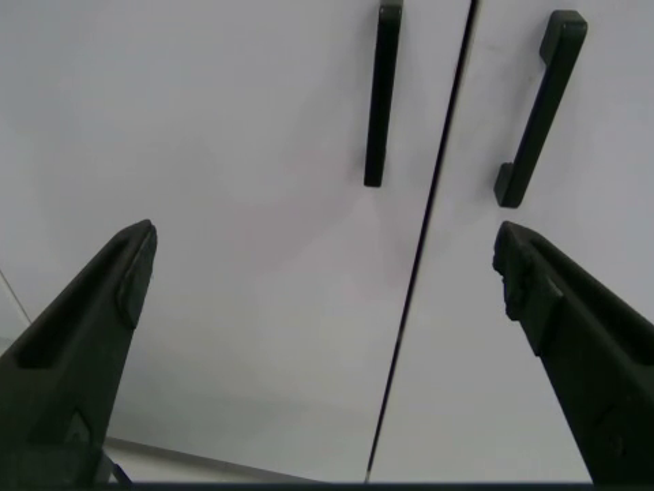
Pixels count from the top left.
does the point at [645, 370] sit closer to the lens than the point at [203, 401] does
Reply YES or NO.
YES.
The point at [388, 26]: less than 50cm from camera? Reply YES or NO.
YES.
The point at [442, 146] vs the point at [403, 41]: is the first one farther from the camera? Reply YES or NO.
YES.
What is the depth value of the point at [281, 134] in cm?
28.0
